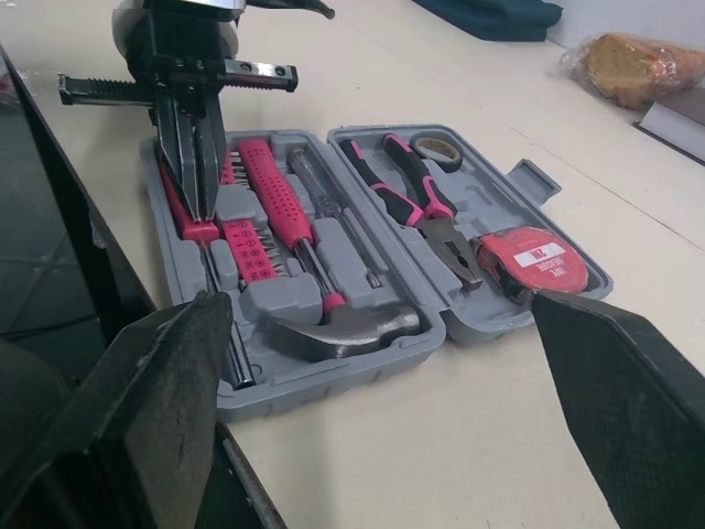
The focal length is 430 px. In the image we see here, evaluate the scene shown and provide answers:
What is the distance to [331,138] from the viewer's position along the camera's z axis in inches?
12.95

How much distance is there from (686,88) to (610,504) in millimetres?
755

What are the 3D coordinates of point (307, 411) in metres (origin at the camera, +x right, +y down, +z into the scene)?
(-0.019, 0.065, 0.195)

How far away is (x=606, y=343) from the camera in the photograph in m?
0.071

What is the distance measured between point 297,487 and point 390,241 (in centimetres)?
14.3

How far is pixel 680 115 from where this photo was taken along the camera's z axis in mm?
541

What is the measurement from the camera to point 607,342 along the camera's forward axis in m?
0.071

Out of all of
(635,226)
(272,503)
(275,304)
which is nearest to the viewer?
(272,503)

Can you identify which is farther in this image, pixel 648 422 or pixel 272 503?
pixel 272 503

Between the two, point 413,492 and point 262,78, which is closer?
point 413,492

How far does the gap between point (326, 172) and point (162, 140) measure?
0.108 metres

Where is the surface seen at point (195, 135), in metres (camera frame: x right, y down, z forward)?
(-0.088, -0.075, 0.246)

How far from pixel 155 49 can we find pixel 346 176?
0.449ft

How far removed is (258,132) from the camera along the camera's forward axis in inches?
11.93

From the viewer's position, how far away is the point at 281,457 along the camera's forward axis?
18.0cm

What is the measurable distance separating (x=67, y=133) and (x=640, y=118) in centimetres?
68.6

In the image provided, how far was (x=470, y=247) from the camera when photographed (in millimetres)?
282

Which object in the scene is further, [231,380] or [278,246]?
[278,246]

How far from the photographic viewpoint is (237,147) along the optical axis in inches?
11.63

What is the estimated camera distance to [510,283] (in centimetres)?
26.2

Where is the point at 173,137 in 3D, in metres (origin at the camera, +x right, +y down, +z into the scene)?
(-0.097, -0.071, 0.236)

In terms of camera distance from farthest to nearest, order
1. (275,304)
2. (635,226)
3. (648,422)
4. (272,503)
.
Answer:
(635,226)
(275,304)
(272,503)
(648,422)

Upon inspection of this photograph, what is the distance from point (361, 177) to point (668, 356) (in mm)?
258
